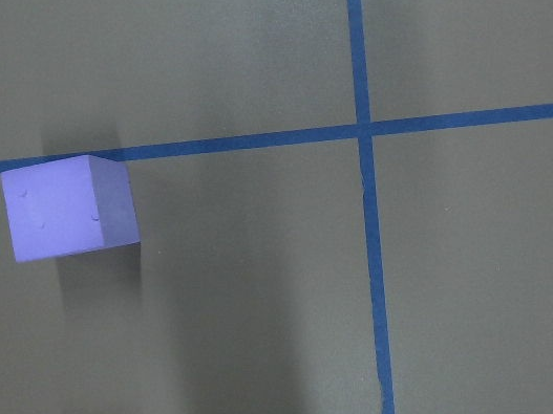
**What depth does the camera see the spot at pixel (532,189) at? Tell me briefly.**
Looks like 13.6in.

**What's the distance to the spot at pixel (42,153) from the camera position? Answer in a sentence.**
The camera is 15.1in from the spot at pixel (42,153).

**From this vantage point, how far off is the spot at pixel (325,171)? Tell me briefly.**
Roughly 14.2in from the viewpoint.

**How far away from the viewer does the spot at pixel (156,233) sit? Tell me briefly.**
14.7in or so.

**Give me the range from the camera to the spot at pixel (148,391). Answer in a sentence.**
The camera is 14.6in from the spot at pixel (148,391).

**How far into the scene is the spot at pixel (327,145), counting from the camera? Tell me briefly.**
Maybe 14.2in.

